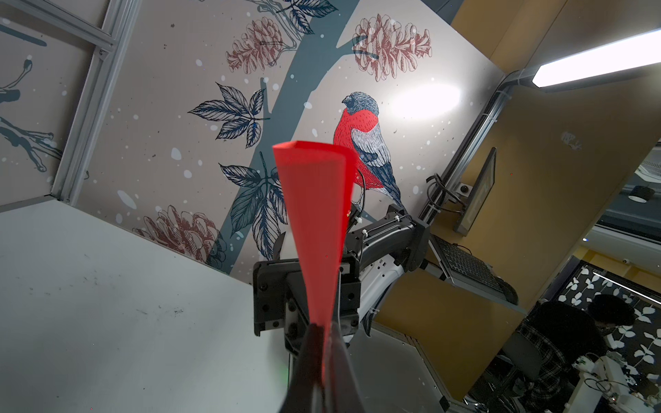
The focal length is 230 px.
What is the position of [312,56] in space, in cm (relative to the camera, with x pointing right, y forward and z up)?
(-4.0, 67.1, 39.3)

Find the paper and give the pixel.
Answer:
(314, 214)

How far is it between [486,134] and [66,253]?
1.214 meters

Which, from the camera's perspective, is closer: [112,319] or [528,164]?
[112,319]

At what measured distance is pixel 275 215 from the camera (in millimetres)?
772

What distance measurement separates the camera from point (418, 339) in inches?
39.02

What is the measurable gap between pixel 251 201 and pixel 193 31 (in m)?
0.465

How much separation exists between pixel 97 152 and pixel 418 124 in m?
0.970

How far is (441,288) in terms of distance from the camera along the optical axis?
944 millimetres

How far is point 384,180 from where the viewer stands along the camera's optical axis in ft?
2.565

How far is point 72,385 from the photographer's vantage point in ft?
1.094

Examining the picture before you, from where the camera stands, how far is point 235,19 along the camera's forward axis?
628mm

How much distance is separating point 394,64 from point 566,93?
64.3 cm

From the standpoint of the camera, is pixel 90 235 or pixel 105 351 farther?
pixel 90 235

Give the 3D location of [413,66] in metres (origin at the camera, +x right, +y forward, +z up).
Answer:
(0.264, 0.705, 0.385)

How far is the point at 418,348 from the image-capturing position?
0.920 meters

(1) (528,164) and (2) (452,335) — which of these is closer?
(1) (528,164)

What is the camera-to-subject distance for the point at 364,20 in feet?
2.170
